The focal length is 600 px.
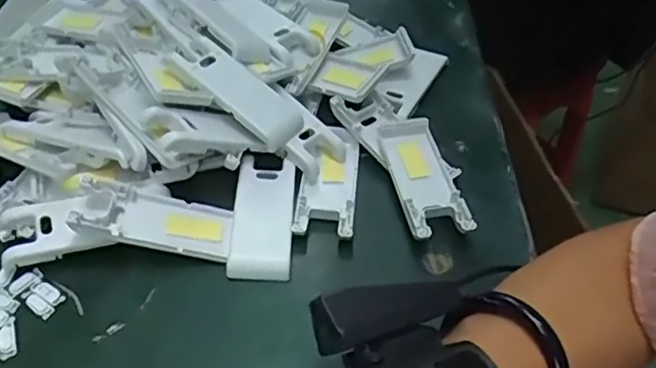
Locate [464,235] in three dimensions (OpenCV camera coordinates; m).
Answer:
(0.087, 0.033, 0.387)

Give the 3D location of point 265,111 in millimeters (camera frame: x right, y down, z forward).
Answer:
(-44, -50, 422)

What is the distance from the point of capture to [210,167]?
422 millimetres

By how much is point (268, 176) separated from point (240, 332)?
117mm

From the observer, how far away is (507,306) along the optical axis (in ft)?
0.966

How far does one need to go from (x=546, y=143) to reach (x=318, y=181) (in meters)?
1.062

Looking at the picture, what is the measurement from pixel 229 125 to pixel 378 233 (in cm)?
12.7

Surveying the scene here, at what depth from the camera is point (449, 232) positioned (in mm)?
391

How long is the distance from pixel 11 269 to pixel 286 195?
0.173m

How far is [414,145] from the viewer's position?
434mm

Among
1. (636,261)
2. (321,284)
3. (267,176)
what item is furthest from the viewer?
(267,176)

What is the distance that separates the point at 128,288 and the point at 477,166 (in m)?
0.251

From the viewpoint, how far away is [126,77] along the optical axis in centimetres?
42.3

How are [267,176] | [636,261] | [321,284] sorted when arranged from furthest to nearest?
[267,176]
[321,284]
[636,261]

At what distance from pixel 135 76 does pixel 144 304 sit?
0.531 ft

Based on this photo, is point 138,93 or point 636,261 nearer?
point 636,261

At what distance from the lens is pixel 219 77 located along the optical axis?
421 mm

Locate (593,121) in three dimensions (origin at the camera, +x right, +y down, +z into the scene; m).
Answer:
(0.502, -0.118, 1.144)

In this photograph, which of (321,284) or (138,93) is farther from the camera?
(138,93)

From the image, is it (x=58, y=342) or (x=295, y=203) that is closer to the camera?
(x=58, y=342)

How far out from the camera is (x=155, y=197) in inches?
15.45

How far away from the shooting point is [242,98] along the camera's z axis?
41.9cm

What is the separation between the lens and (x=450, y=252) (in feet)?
1.273
